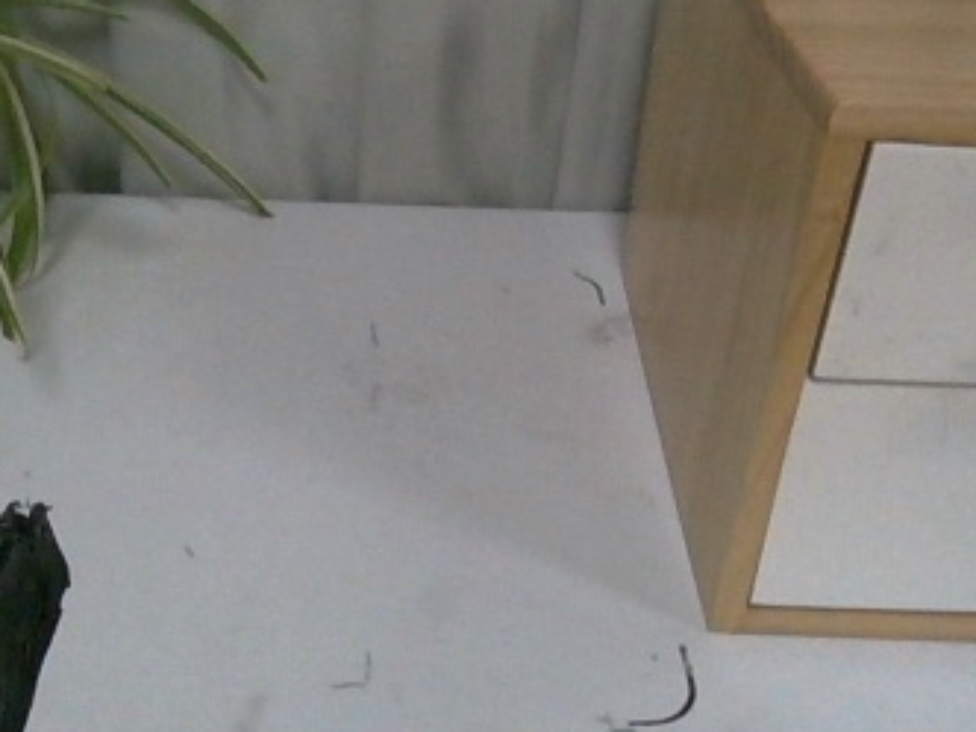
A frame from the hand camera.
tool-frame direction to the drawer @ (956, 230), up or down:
down
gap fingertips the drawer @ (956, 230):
11 inches
